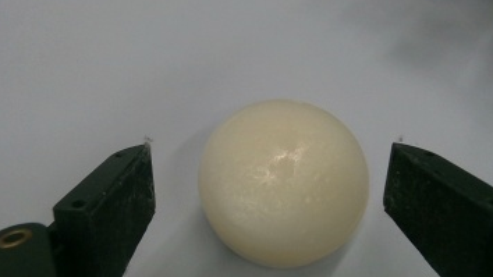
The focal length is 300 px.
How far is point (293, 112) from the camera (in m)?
0.12
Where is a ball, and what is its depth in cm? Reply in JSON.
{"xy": [283, 183], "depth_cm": 10.8}
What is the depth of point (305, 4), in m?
0.22
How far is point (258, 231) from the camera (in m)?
0.10
